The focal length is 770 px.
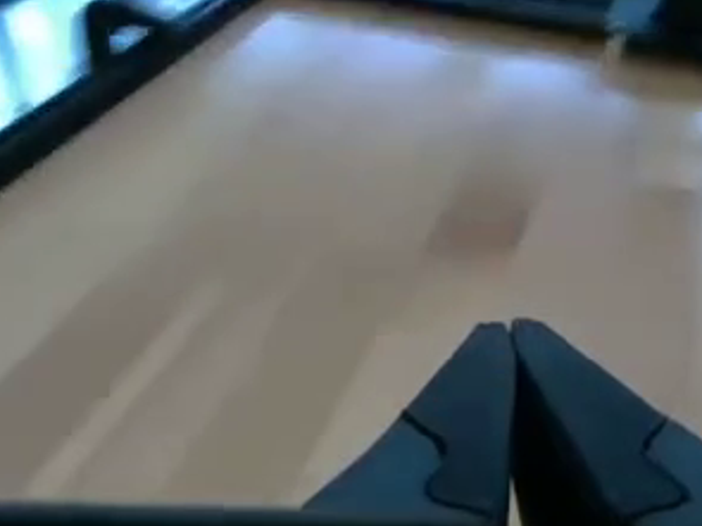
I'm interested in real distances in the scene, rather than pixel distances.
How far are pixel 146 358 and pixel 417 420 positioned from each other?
0.982 feet

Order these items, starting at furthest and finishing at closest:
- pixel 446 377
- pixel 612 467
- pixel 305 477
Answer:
pixel 305 477, pixel 446 377, pixel 612 467

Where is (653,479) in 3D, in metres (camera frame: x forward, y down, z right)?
(0.061, 0.018, 0.024)

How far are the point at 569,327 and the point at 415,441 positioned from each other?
1.013 ft

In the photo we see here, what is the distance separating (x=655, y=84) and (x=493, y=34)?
14.0cm

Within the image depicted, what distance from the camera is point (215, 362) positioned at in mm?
353

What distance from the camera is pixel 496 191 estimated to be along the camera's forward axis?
0.446m

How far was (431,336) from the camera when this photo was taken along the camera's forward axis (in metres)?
0.360

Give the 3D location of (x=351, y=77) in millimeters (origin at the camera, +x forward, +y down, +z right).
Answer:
(562, -136, 1)

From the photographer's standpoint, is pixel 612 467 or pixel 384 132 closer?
pixel 612 467

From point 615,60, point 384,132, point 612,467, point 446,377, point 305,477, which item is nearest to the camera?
point 612,467

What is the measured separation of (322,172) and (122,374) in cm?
17.6

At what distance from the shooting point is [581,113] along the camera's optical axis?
0.517 m

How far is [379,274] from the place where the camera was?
39.3 centimetres

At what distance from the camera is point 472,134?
49.7cm

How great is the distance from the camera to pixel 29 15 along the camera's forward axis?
2.784 m

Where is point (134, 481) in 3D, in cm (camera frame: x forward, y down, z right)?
(30.8, 8.4, -8.2)

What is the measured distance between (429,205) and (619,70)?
0.767 ft

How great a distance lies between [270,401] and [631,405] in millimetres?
271

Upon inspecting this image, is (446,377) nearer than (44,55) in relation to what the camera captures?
Yes

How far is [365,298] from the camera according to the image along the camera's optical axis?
0.381 m

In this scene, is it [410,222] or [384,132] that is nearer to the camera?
[410,222]

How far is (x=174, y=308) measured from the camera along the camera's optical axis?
1.247 ft
